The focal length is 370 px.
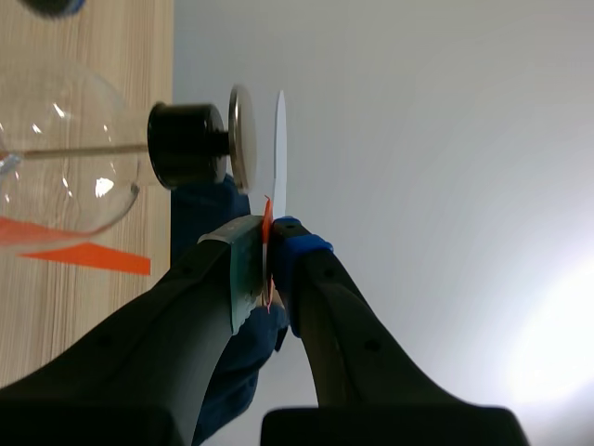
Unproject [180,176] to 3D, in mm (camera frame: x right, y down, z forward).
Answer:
(-53, -19, 157)

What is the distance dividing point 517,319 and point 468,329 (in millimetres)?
165

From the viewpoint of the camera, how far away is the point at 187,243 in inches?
19.97

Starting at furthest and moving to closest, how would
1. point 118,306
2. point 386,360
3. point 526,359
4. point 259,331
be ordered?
point 526,359 > point 259,331 > point 118,306 > point 386,360

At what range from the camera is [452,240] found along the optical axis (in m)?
1.012

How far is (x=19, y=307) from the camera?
0.216 meters

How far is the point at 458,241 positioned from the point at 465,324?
37.3 centimetres

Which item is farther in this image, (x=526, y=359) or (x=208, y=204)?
(x=526, y=359)

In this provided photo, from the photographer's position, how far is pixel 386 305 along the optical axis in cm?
114.8

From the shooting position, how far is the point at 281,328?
624 millimetres

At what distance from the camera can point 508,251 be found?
1041 mm

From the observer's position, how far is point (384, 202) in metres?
0.937

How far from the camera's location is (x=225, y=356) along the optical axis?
500mm

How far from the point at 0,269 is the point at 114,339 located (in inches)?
7.83

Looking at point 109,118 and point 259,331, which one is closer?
point 109,118

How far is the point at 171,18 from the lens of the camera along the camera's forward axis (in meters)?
0.536

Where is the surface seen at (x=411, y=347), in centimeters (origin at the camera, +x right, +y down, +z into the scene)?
(38.3, 44.7, 127.3)

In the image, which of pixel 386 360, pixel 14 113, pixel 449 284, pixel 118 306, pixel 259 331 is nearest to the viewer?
pixel 386 360

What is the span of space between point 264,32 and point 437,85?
1.249 feet

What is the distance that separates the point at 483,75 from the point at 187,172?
2.667 feet

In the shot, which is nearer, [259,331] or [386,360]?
[386,360]

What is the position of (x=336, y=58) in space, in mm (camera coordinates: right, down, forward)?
(69, -333, 739)

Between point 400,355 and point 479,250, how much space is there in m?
1.088
